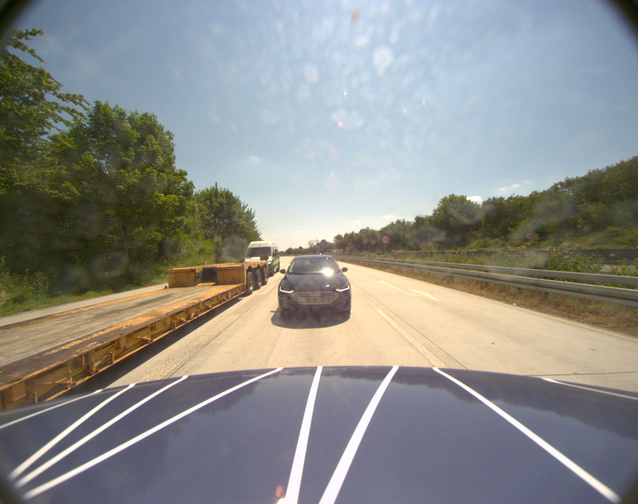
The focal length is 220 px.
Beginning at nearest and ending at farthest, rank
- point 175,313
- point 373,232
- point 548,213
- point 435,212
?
1. point 175,313
2. point 548,213
3. point 435,212
4. point 373,232

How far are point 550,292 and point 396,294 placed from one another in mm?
4120

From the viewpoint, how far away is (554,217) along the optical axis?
69.0ft

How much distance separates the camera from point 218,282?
310 inches

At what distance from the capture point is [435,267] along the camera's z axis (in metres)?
12.4

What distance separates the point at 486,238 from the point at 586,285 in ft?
90.4

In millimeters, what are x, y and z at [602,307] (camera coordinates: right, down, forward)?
(5549, 1045, 4397)

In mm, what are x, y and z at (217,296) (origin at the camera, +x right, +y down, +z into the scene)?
(-2925, 1185, 6361)

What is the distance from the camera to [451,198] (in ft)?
118

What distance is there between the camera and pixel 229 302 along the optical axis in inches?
266

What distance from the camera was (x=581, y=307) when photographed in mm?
5213

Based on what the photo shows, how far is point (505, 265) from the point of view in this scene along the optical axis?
27.0 feet

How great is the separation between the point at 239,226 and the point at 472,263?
110 ft

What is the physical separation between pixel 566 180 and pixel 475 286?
23925mm

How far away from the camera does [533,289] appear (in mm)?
5964

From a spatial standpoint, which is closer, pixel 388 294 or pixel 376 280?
pixel 388 294

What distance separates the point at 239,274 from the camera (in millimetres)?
7882

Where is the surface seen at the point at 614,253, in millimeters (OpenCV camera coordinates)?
(19997, -88, 15202)

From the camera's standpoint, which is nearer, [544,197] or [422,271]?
[422,271]

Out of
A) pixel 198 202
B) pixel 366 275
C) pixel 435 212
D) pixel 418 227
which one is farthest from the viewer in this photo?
pixel 418 227

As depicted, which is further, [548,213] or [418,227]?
[418,227]

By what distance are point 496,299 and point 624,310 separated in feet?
9.11

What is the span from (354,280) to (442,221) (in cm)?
3191
